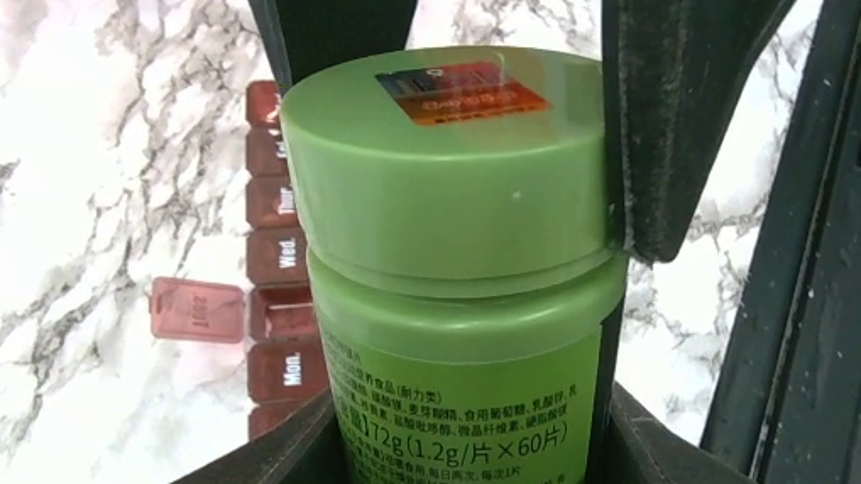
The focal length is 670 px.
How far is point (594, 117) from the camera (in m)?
0.08
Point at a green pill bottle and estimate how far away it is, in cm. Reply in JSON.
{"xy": [467, 269], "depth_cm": 7.9}
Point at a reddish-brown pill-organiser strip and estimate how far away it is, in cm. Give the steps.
Location: (288, 371)
Endpoints: (285, 343), (290, 400)
Apparent span = sqrt((290 - 285)^2 + (400 - 343)^2) = 57 px
Actual span ≈ 2.6 cm
Depth = focal length * actual span / apparent span = 670 * 2.6 / 57 = 30.6 cm
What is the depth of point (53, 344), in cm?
30.7
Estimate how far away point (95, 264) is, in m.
0.32
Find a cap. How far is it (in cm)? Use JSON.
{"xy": [449, 165], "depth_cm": 7.2}
